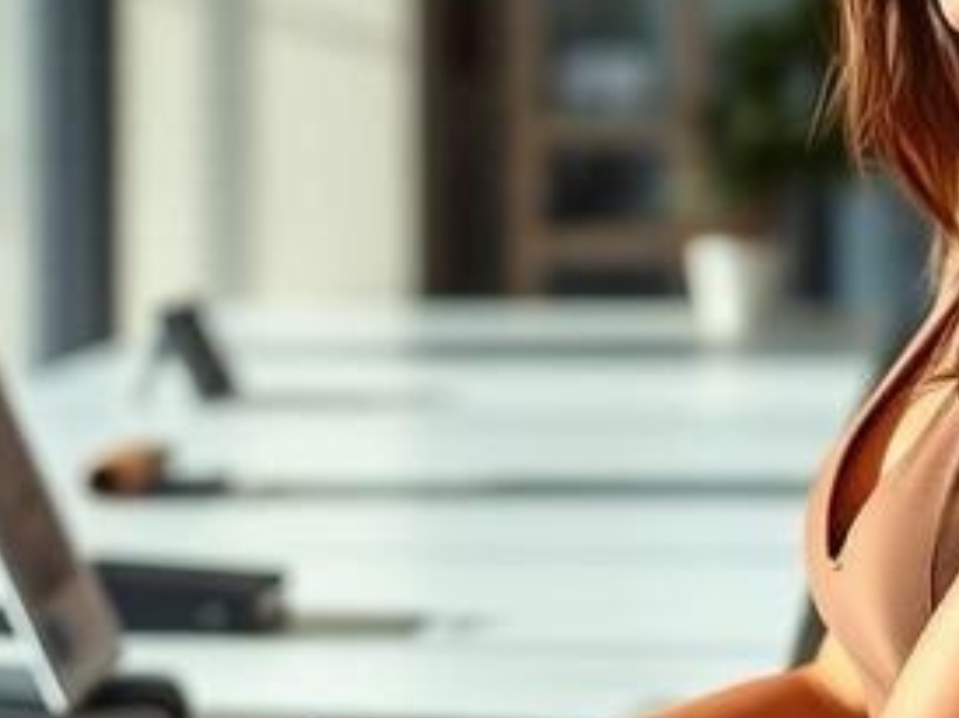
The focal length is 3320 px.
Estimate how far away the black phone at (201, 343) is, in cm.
434.8
